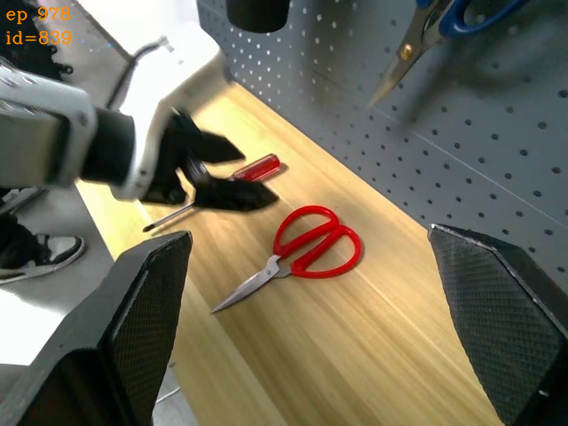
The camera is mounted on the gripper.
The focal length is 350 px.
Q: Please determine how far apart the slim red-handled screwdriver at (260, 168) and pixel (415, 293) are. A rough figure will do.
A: They're about 23cm apart.
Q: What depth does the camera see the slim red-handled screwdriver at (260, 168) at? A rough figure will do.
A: The slim red-handled screwdriver at (260, 168) sits about 44cm away.
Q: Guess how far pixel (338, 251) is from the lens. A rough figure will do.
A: The depth is 37cm.
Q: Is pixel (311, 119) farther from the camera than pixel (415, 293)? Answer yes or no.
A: yes
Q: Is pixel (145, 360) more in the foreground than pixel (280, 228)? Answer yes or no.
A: yes
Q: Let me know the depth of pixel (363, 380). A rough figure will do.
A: Depth: 28cm.
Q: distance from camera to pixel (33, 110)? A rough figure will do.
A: Approximately 18cm.
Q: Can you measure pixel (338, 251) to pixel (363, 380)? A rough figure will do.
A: Somewhere around 13cm.
